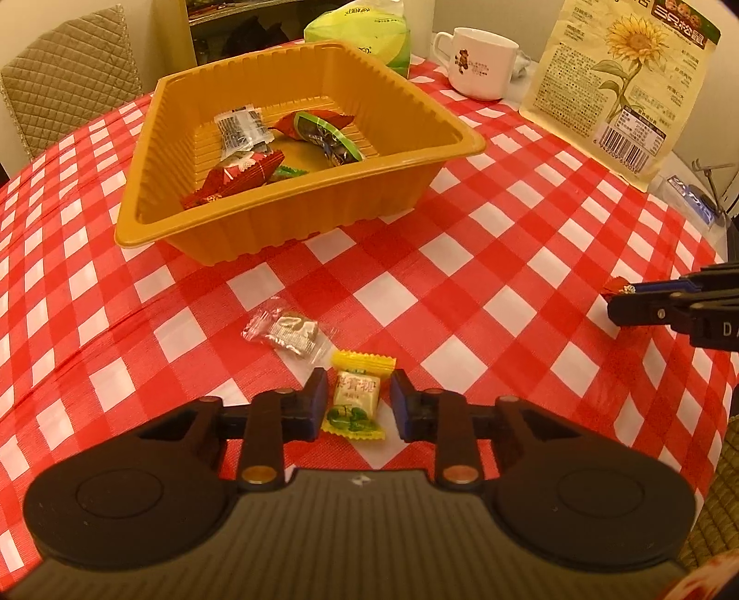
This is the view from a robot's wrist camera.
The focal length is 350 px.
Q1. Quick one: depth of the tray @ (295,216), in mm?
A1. 196 millimeters

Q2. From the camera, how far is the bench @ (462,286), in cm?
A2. 20.9 centimeters

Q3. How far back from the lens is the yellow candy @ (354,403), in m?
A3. 0.156 meters

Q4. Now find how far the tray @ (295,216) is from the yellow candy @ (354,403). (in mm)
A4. 110 millimeters

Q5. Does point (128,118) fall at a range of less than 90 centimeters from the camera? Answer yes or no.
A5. Yes

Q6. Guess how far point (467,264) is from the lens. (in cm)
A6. 21.9 centimeters

